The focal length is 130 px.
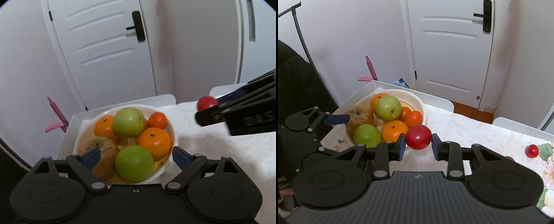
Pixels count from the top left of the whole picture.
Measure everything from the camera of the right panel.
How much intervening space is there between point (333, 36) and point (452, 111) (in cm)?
78.1

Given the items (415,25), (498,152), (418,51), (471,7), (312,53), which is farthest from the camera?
(418,51)

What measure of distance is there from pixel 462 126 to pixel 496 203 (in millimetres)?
263

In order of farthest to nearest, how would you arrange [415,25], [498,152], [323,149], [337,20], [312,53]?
[415,25] > [337,20] > [312,53] > [498,152] > [323,149]

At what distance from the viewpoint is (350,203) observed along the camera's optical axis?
0.111 ft

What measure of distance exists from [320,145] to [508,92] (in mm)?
1060

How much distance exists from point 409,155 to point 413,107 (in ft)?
0.43

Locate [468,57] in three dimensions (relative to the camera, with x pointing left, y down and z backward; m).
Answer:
(-0.452, -0.429, -1.025)

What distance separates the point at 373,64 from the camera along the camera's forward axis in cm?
96.2

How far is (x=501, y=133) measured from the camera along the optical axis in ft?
0.83

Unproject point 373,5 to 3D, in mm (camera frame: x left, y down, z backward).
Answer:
(334, -767, -704)

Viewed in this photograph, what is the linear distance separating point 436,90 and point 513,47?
0.96 meters

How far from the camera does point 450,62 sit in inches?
45.25

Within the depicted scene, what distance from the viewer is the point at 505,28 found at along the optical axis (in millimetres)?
667

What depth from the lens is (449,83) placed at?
51.81 inches

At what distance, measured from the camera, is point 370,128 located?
0.732 ft

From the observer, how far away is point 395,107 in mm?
256

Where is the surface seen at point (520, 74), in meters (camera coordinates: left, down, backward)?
(-0.608, -0.185, -0.561)

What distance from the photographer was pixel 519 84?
557 mm

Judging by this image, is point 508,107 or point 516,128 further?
point 508,107

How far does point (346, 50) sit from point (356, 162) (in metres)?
0.86

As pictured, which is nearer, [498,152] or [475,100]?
[498,152]

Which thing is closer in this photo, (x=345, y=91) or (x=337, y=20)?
(x=337, y=20)
